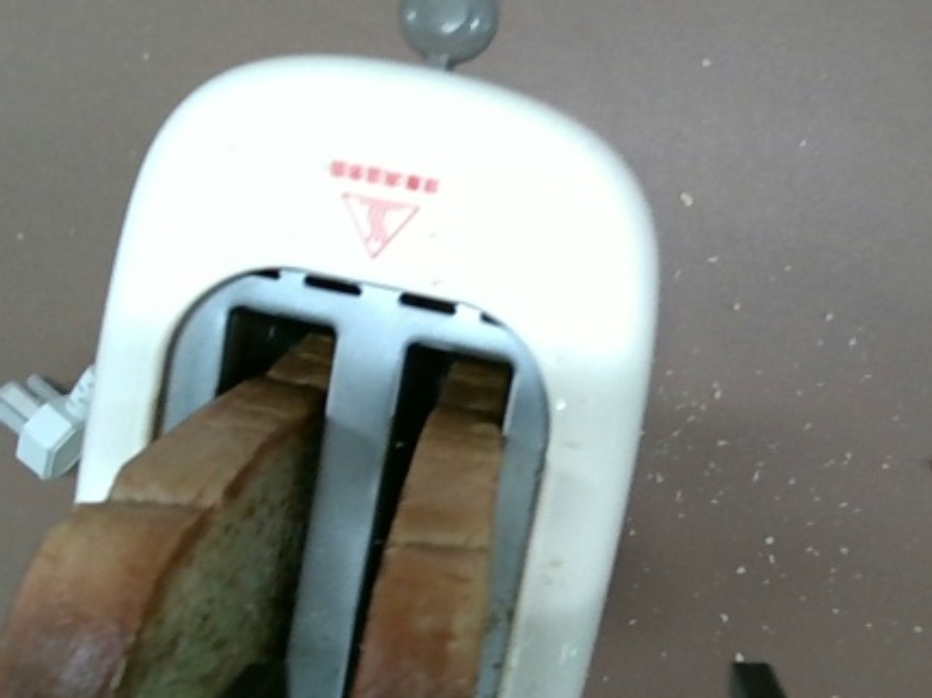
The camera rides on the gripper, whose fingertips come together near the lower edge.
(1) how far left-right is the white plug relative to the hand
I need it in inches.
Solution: 7.5 inches left
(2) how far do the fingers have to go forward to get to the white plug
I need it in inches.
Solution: 6.4 inches
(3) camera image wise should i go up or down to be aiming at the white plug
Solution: Up
